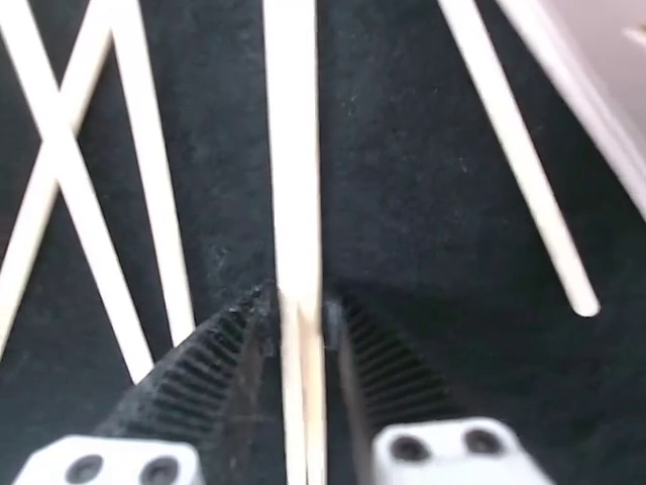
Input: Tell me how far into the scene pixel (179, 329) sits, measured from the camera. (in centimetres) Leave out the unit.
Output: 12.5
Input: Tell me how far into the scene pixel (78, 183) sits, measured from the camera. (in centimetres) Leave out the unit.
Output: 11.0
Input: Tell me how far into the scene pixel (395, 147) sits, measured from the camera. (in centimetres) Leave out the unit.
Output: 11.0
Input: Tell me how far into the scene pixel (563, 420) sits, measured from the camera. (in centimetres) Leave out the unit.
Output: 14.2
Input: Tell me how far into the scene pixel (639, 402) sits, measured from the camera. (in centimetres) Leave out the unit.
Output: 14.1
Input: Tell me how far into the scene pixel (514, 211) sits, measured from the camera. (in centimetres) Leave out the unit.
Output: 11.7
